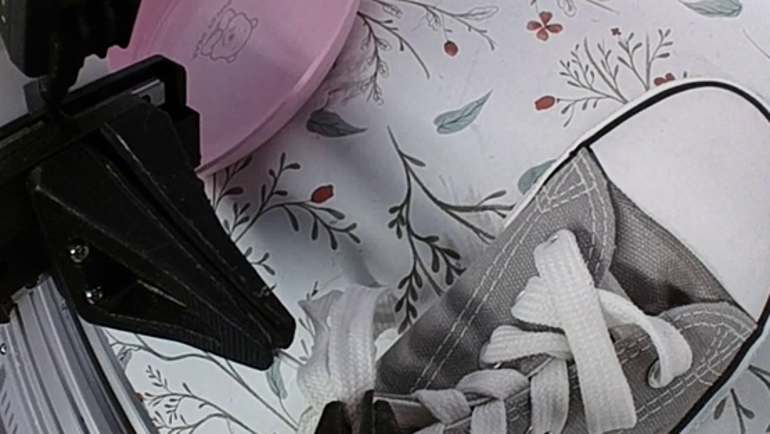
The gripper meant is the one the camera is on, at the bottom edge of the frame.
- Tell me how to nudge the arm so it's aiming right at the pink plate @ (249, 3). Use meters. Positive means right and up.
= (-0.061, 0.068)
- How far away does the pink plate @ (249, 3) sit from the point where this was shot? Use meters.
= 0.264
